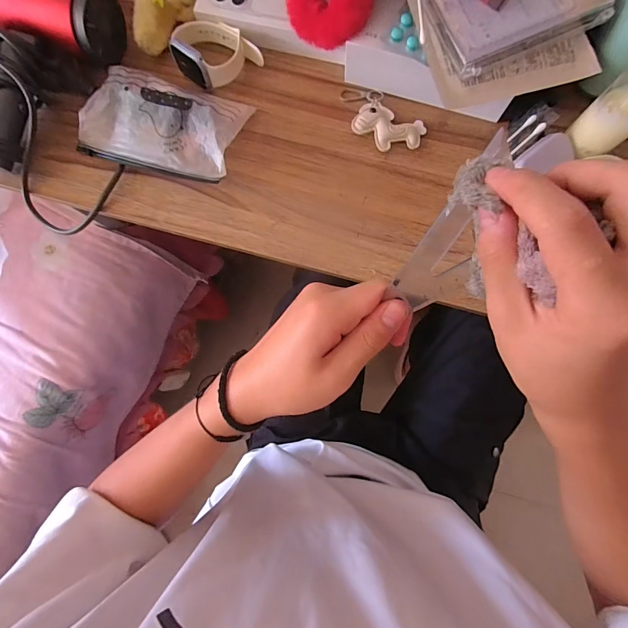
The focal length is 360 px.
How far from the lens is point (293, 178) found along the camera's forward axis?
0.374 m

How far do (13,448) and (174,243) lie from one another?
1.309 feet

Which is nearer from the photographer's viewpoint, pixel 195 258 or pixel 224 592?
pixel 224 592

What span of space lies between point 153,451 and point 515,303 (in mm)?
278

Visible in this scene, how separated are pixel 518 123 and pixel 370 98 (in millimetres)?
145

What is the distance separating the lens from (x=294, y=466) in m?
0.405

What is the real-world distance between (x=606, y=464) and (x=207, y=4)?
20.37 inches

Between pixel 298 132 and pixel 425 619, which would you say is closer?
pixel 425 619

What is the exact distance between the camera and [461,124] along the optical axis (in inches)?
14.50

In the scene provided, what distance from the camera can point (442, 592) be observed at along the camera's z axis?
255 mm

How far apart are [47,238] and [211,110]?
0.390 metres

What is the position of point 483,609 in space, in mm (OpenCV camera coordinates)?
(117, 203, 248)

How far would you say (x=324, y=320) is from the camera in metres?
0.206

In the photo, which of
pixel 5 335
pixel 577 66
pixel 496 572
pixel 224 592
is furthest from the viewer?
pixel 5 335

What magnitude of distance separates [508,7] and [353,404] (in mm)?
505

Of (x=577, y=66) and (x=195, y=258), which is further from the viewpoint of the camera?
(x=195, y=258)

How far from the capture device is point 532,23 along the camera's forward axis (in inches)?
11.76

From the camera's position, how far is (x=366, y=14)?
0.326 metres

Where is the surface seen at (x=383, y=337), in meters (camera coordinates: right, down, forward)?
(0.041, 0.014, 0.214)

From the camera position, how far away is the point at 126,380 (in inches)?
25.72

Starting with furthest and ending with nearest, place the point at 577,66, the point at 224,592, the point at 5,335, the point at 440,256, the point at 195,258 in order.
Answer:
the point at 195,258 → the point at 5,335 → the point at 577,66 → the point at 224,592 → the point at 440,256

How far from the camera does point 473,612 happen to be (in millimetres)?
244

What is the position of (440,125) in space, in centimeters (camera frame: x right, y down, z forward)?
(13.1, -19.4, 37.0)
